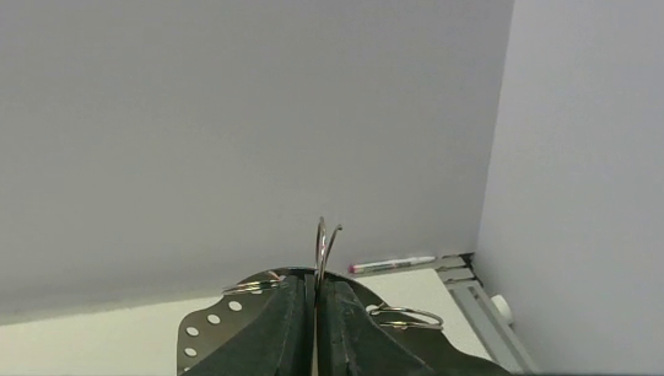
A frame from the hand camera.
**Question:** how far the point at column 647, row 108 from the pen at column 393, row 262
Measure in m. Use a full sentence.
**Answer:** The segment joining the point at column 647, row 108 and the pen at column 393, row 262 has a length of 0.397 m.

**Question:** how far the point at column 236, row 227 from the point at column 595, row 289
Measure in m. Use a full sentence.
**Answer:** The segment joining the point at column 236, row 227 and the point at column 595, row 289 has a length of 0.419 m.

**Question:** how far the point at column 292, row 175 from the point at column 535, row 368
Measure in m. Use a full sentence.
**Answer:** The segment joining the point at column 292, row 175 and the point at column 535, row 368 has a length of 0.362 m.

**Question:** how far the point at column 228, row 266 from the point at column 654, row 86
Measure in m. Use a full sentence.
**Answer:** The segment joining the point at column 228, row 266 and the point at column 654, row 86 has a length of 0.519 m.

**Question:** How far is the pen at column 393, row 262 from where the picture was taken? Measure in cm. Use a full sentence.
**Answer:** The distance between the lens and the pen at column 393, row 262 is 75.5 cm.

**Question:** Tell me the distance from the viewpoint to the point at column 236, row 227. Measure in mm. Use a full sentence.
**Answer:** The point at column 236, row 227 lies at roughly 684 mm from the camera.

